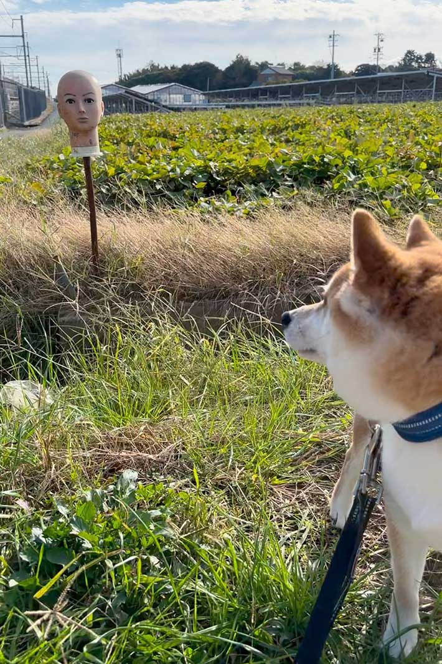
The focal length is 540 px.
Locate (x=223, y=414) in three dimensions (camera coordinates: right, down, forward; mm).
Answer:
(11, 406, 2646)

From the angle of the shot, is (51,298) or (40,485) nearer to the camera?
(40,485)

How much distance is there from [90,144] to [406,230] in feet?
8.01

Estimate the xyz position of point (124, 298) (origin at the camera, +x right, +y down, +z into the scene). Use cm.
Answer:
(-72, -25, 402)

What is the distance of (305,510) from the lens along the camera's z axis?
2.19 m

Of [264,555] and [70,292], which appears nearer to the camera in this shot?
[264,555]

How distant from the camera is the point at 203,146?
7.83m

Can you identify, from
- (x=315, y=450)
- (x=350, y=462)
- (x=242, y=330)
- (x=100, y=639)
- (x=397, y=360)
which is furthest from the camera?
(x=242, y=330)

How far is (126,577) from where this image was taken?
1.71 m

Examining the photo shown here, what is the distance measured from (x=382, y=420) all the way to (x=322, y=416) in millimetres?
1310

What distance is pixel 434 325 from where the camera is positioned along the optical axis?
121cm

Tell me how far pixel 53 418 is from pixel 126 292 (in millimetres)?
1791

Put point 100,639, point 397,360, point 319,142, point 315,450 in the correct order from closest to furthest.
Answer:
point 397,360 < point 100,639 < point 315,450 < point 319,142

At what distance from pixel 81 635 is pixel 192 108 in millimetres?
43001

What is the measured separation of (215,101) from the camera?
56.2m

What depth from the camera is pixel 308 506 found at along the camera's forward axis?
7.32ft

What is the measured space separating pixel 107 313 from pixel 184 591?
2370mm

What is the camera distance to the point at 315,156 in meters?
6.02

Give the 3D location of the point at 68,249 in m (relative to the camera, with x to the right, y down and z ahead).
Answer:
(-1.21, -0.65, 4.27)

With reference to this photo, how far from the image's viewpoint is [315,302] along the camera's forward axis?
396 cm

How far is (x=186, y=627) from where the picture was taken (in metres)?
1.65

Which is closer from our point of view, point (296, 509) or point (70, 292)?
point (296, 509)

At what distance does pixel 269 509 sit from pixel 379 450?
0.75 m
